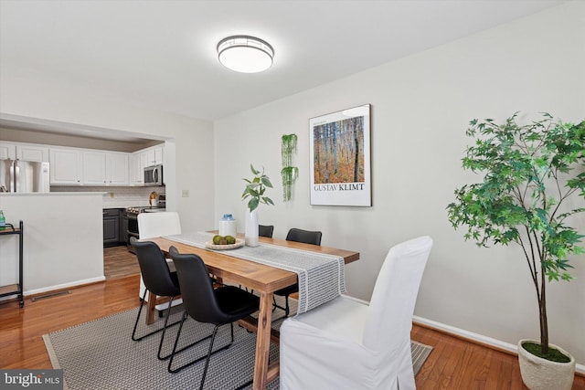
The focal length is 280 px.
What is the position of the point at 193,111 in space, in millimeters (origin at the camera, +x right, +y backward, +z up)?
(-1514, -4289, 1270)

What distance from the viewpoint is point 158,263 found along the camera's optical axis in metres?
1.99

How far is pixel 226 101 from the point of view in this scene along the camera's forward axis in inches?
152

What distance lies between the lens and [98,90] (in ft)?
11.2

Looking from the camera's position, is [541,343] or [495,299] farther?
[495,299]

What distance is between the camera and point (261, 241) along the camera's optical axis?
2545mm

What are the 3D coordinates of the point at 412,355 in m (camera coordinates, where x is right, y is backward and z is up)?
(0.89, -2.08, -1.19)

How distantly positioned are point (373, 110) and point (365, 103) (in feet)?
0.41

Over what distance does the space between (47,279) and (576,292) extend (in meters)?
5.08

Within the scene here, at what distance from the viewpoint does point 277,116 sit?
3791mm

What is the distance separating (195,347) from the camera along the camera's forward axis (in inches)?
85.7

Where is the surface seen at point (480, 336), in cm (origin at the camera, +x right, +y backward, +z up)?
(148, -222, -112)

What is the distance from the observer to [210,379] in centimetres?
181

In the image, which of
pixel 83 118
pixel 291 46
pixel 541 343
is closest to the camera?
pixel 541 343

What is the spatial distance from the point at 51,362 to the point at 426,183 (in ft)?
10.5

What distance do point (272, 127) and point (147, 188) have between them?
4.48 m

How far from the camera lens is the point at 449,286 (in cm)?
238

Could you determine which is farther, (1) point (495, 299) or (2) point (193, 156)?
(2) point (193, 156)

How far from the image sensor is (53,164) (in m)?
5.39

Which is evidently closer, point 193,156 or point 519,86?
point 519,86

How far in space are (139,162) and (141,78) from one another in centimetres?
360

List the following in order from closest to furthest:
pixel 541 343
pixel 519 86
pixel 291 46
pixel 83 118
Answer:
1. pixel 541 343
2. pixel 519 86
3. pixel 291 46
4. pixel 83 118

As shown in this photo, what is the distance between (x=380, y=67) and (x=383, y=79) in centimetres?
14
